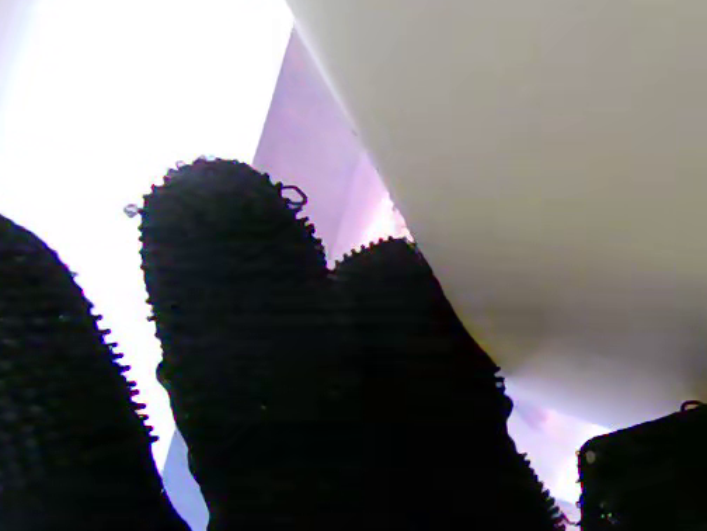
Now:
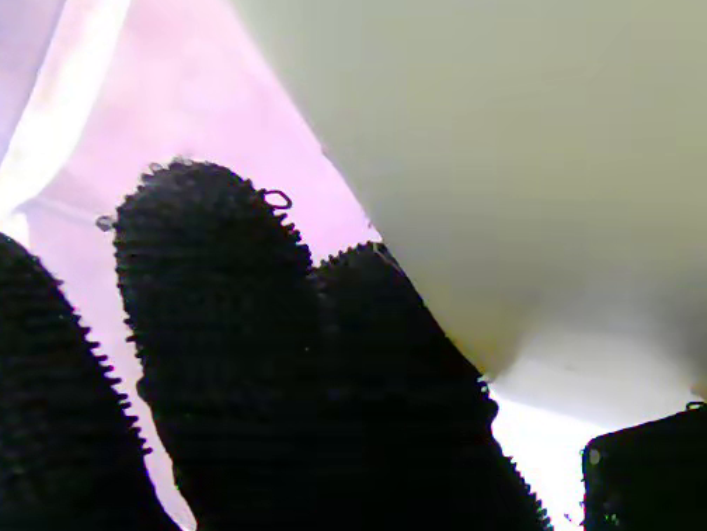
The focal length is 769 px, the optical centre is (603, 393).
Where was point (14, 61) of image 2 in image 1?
out of view
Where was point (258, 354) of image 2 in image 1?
moved
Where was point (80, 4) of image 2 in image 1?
out of view
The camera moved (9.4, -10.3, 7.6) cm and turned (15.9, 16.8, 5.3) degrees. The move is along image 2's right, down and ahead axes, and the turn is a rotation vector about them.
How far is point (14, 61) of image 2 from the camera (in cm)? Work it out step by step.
Same point in image 1: out of view, so can't triangulate
Depth by eye ≈ 52.0 cm
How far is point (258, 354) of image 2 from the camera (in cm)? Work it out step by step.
Same point in image 1: it moved, so can't triangulate
Depth by eye ≈ 8.3 cm
